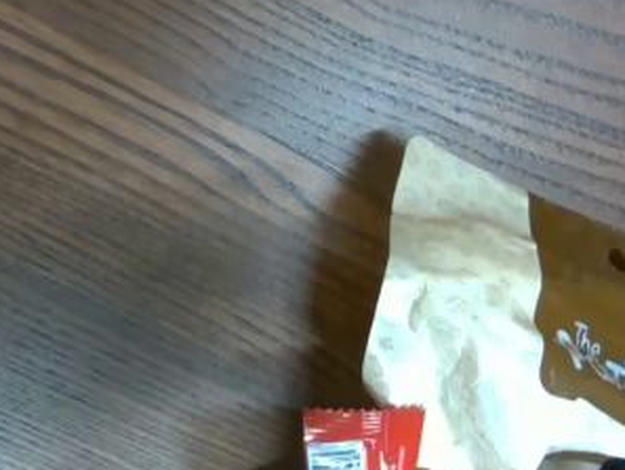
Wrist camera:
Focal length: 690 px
how far apart the surface at (x=543, y=287) and the surface at (x=337, y=161)
Reply in plain English.
I'd say 2.8in.
For the log: distance between the surface at (x=62, y=60) and the surface at (x=268, y=260)? Reply in plain English.
Roughly 3.5in in a straight line.
What depth does the camera see the surface at (x=93, y=60) at? Reply in plain English.
7.9in, roughly.
